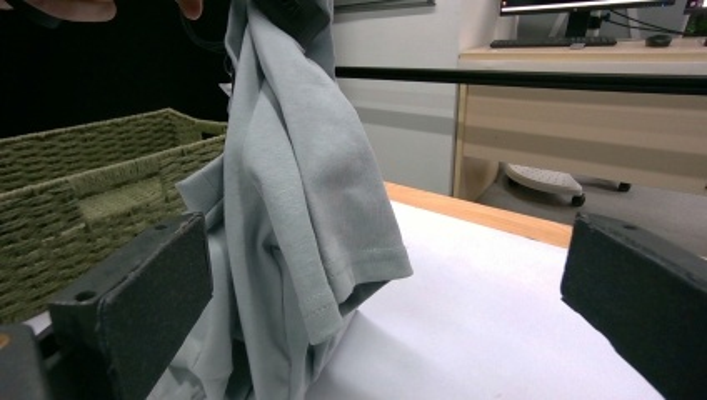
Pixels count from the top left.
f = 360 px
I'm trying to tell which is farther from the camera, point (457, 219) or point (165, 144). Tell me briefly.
Of the pair point (457, 219) and point (165, 144), the one farther out is point (165, 144).
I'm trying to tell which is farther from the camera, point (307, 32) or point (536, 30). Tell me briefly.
Of the pair point (307, 32) and point (536, 30), the one farther out is point (536, 30).
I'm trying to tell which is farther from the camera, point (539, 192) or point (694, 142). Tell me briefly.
Of the pair point (539, 192) and point (694, 142), the one farther out is point (539, 192).
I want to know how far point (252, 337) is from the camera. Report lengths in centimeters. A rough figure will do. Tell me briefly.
Point (252, 337) appears at a camera distance of 18 centimetres.
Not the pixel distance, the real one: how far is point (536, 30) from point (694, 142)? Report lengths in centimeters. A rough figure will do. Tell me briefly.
The direct distance between point (536, 30) and point (694, 142) works out to 98 centimetres.
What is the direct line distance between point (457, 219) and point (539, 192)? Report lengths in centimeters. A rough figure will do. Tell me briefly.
The 3D distance between point (457, 219) and point (539, 192) comes to 163 centimetres.
